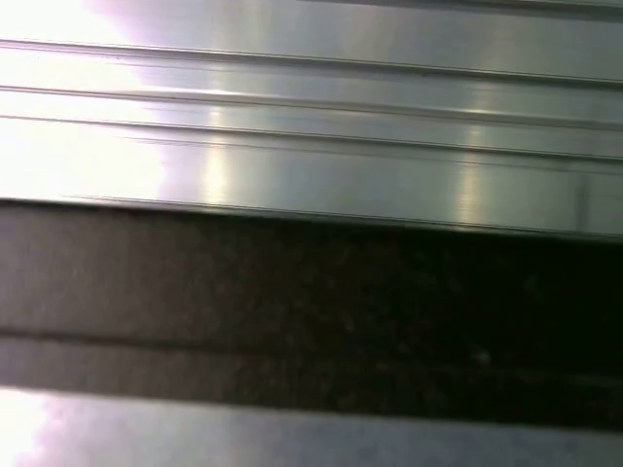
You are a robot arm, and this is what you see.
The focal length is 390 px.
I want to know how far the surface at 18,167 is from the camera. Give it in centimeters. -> Approximately 20.6 centimeters.
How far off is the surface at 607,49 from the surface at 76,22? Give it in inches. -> Close to 10.6 inches.
